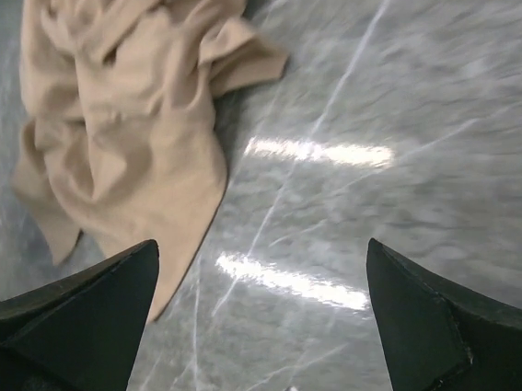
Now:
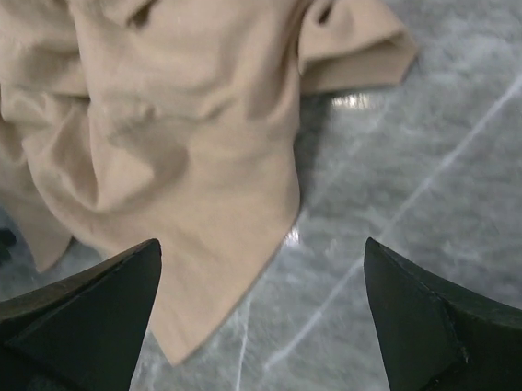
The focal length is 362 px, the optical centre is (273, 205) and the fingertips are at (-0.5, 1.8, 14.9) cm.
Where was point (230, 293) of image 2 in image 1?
[185, 255]
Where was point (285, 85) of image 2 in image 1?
[198, 85]
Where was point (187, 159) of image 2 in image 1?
[151, 154]
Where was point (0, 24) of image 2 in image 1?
[32, 77]
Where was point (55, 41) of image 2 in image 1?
[66, 84]
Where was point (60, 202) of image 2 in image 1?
[68, 199]
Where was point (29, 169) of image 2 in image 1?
[48, 176]
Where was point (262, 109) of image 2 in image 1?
[183, 100]
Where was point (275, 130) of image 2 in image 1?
[192, 113]
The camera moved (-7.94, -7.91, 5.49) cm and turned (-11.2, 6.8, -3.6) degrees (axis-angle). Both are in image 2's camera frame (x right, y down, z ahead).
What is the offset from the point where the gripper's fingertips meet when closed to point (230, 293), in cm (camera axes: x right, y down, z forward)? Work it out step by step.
Match in image 1: (185, 255)
Lens distortion: small
Without the rotation = (185, 255) rotated by (11.2, -6.8, 3.6) degrees = (138, 177)
Parallax in y = 177 − 293 = -116 px
Pixels from centre = 177 − 205 = -28 px
Depth = (focal length × move down − pixels from centre × move ahead) ÷ parallax = (362 × (-7.91) − (-28) × 5.49) ÷ (-116) = (-2863.42 − (-153.72)) ÷ (-116) = -2709.7 ÷ (-116) = 23.4 cm
Right of the camera = (x − centre x) × depth ÷ focal length = (230 − 273) × 23.4 ÷ 362 = -2.8 cm
Down from the camera = (y − centre y) × depth ÷ focal length = (293 − 205) × 23.4 ÷ 362 = 5.7 cm
From the fingertips = (right, down, depth) − fingertips = (-2.8, 5.7, 23.4) − (-0.5, 1.8, 14.9) = (-2.3, 3.9, 8.5) cm
Between the fingers? no
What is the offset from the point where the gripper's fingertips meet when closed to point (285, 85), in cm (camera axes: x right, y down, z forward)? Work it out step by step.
Match in image 1: (198, 85)
Lens distortion: small
Without the rotation = (198, 85) rotated by (11.2, -6.8, 3.6) degrees = (153, -13)
Parallax in x = 153 − 285 = -132 px
Pixels from centre = 153 − 273 = -120 px
Depth = (focal length × move right − pixels from centre × move ahead) ÷ parallax = (362 × (-7.94) − (-120) × 5.49) ÷ (-132) = (-2874.28 − (-658.8)) ÷ (-132) = -2215.48 ÷ (-132) = 16.8 cm
Right of the camera = (x − centre x) × depth ÷ focal length = (285 − 273) × 16.8 ÷ 362 = 0.6 cm
Down from the camera = (y − centre y) × depth ÷ focal length = (85 − 205) × 16.8 ÷ 362 = -5.6 cm
From the fingertips = (right, down, depth) − fingertips = (0.6, -5.6, 16.8) − (-0.5, 1.8, 14.9) = (1.1, -7.4, 1.9) cm
Between the fingers? no
